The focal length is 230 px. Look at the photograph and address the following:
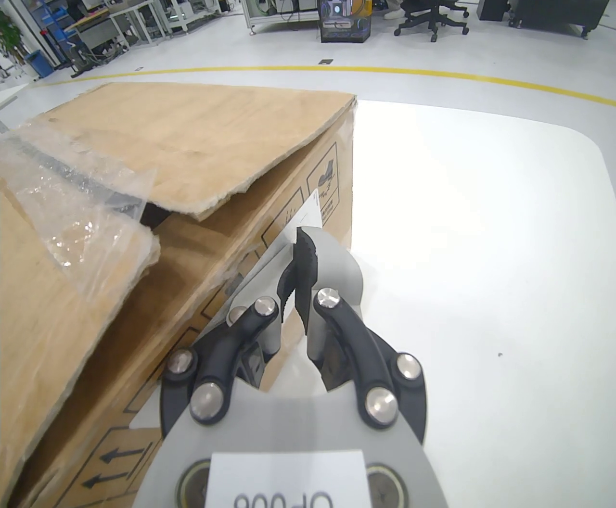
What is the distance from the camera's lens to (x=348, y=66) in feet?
6.27

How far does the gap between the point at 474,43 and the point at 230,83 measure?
2255 millimetres

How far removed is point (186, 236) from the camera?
3.72 inches

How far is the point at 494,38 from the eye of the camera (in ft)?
6.17

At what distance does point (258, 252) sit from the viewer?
10.0 cm

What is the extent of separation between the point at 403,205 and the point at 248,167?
0.25 metres

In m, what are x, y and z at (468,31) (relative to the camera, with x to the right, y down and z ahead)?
(1.629, -2.053, 1.973)

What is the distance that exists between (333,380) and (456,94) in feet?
6.70

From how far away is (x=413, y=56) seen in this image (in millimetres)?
1845

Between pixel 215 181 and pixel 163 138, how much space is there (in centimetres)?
6.6

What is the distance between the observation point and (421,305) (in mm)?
218

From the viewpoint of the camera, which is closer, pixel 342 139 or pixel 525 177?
pixel 342 139

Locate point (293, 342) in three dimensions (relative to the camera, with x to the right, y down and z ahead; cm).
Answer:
(-0.5, 8.4, 19.9)

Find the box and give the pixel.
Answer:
(145, 158)

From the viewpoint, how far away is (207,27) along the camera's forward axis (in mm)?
3644

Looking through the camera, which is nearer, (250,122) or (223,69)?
(250,122)

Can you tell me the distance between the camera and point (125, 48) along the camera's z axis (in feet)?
12.71

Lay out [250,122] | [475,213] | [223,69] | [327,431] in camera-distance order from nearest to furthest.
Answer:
[327,431] → [250,122] → [475,213] → [223,69]
